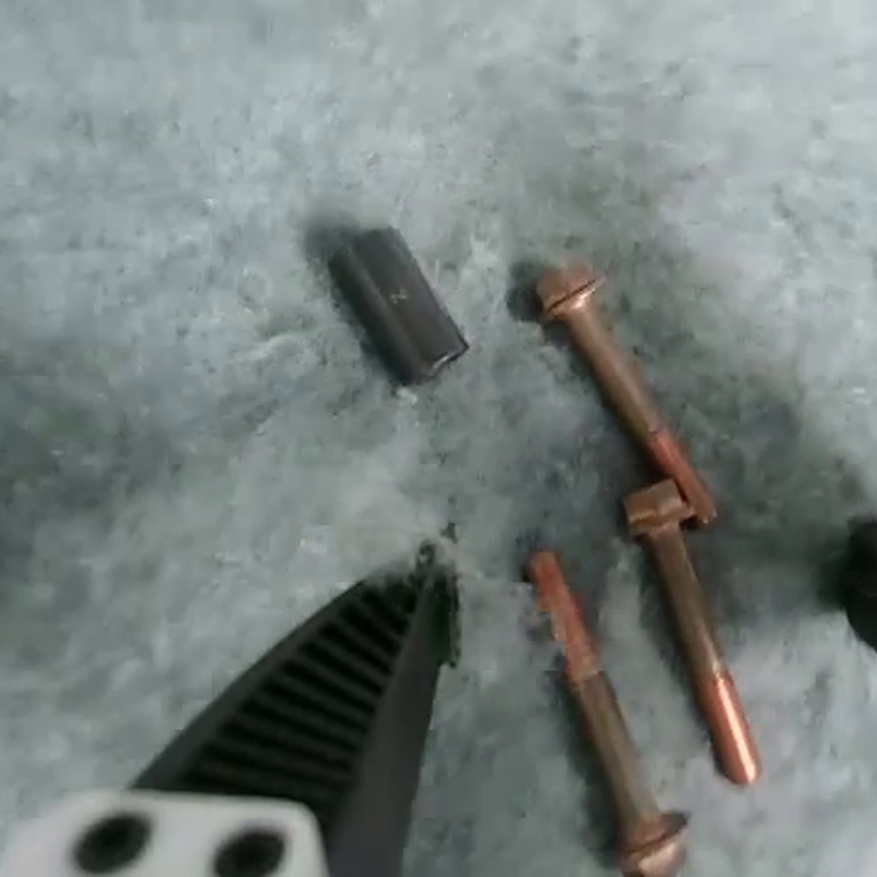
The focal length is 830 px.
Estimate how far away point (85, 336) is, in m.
0.170
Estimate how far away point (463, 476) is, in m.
0.191
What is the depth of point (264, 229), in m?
0.189
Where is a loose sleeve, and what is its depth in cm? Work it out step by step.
Pixel: (398, 303)
Edge pixels: (361, 321), (426, 279)
Span in the image = sqrt((426 - 361)^2 + (321 - 279)^2) = 77 px
Actual span: about 1.7 cm
Distance = focal length * actual span / span in the image = 830 * 1.7 / 77 = 18.3 cm
